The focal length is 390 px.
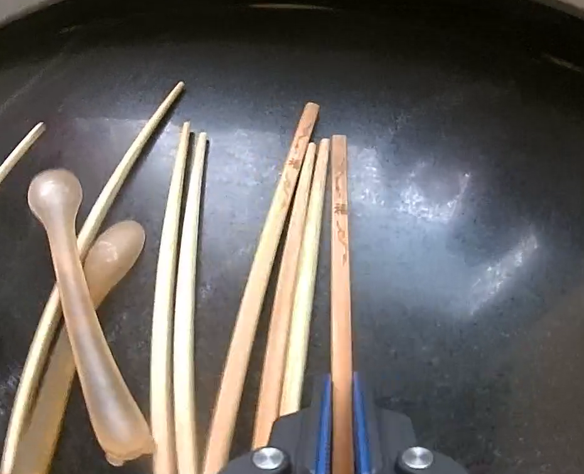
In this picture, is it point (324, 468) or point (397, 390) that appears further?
point (397, 390)

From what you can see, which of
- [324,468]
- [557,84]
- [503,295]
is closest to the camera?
[324,468]

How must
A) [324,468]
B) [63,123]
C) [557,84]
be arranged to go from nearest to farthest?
1. [324,468]
2. [557,84]
3. [63,123]

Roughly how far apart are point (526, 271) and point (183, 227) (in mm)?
139

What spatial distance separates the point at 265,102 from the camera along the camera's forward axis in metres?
0.191

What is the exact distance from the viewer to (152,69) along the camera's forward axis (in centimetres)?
22.7

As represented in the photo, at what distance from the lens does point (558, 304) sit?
12.1cm

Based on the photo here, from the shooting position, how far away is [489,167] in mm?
155

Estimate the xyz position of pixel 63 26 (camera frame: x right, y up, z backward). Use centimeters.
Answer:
(-24.4, 22.8, -30.8)

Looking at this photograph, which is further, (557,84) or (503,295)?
(557,84)

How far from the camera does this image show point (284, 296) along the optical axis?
13.3cm

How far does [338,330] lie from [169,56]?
0.696 ft

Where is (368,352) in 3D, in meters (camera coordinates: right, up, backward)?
(0.026, -0.039, -0.125)

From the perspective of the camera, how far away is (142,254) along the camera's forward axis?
0.516ft

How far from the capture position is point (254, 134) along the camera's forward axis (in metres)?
0.180

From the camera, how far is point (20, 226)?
18.2 cm

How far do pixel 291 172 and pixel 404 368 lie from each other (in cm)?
9.0

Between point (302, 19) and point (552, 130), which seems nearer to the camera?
point (552, 130)

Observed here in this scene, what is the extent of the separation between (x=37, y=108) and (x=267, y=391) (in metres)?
0.274

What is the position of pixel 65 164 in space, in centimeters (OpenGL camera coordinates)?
(-13.4, 4.6, -19.7)

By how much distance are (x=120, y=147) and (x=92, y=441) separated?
14.5 centimetres

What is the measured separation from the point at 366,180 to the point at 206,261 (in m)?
0.073

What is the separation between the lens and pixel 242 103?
0.193m
